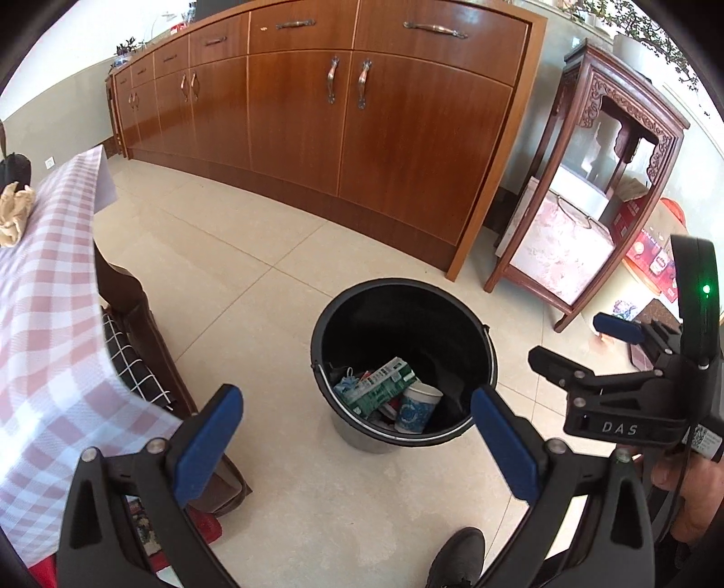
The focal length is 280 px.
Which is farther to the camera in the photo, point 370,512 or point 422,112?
point 422,112

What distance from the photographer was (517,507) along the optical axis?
39.5cm

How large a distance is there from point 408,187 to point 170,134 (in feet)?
4.040

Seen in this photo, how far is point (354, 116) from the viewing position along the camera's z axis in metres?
0.583

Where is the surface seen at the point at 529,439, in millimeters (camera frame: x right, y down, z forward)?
(54, 41, 66)

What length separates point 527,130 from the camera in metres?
0.670

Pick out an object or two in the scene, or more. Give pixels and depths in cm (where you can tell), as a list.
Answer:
- long wooden sideboard [362,135]: 61.4 cm
- pink checked cloth [49,316]
- crumpled beige paper [16,212]
- shoe [457,561]
- blue-patterned paper cup [416,407]: 42.3 cm
- green carton [380,384]: 43.3 cm

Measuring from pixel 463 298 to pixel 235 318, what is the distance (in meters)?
0.609

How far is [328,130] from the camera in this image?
64.6 centimetres

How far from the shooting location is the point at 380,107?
537 millimetres

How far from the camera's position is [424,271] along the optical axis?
0.790m

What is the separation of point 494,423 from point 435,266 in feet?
2.497

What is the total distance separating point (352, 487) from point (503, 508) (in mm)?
324

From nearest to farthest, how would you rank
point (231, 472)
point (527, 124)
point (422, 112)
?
point (231, 472) → point (422, 112) → point (527, 124)

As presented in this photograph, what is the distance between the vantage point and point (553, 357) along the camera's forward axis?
5.43 inches

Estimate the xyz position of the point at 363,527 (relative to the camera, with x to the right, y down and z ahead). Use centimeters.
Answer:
(1.6, 38.6, 37.5)

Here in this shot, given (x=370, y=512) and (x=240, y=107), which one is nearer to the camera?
(x=370, y=512)

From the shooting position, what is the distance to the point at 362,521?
38.2cm
